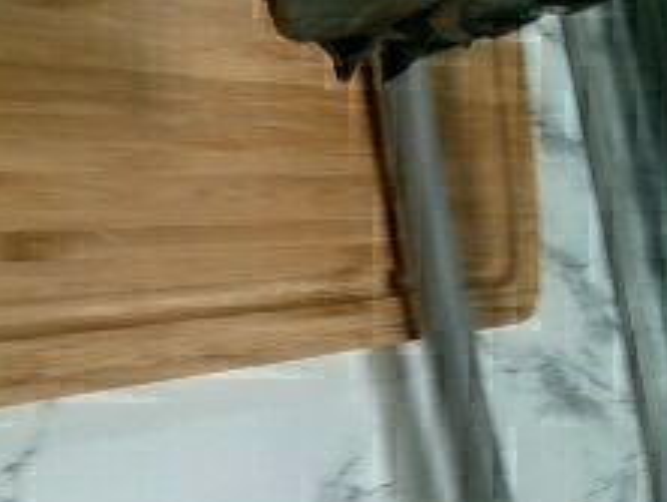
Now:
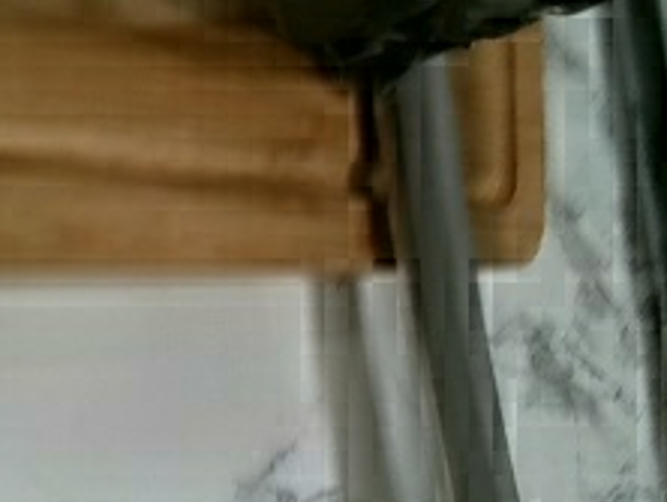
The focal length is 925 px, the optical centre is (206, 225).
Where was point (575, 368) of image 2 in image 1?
[582, 383]
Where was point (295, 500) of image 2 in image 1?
[362, 491]
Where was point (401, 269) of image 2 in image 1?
[423, 341]
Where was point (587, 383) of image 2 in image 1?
[594, 393]
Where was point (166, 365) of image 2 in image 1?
[273, 412]
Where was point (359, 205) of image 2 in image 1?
[393, 299]
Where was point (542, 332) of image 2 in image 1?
[553, 359]
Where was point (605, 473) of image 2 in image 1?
[611, 460]
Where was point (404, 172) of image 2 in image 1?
[421, 280]
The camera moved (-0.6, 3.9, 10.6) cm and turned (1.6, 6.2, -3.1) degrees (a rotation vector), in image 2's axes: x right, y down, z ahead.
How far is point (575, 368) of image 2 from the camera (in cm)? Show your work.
Match in image 1: (582, 383)
Lens distortion: small
With the camera's turn undone = (582, 383) rotated by (-1.6, -6.2, 3.1) degrees = (462, 420)
Disparity in x = 462 - 575 = -113 px
Pixels from centre = 462 - 206 = 256 px
Depth = (focal length * move right - pixels from centre * move ahead) / disparity = (925 * (-0.6) - 256 * 10.6) / (-113) = (-555 - 2713.6) / (-113) = -3268.6 / (-113) = 28.9 cm
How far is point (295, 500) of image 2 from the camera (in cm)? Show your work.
Match in image 1: (362, 491)
Lens distortion: small
With the camera's turn undone = (362, 491) rotated by (-1.6, -6.2, 3.1) degrees = (246, 521)
Disparity in x = 246 - 295 = -49 px
Pixels from centre = 246 - 206 = 40 px
Depth = (focal length * move right - pixels from centre * move ahead) / disparity = (925 * (-0.6) - 40 * 10.6) / (-49) = (-555 - 424) / (-49) = -979 / (-49) = 20.0 cm
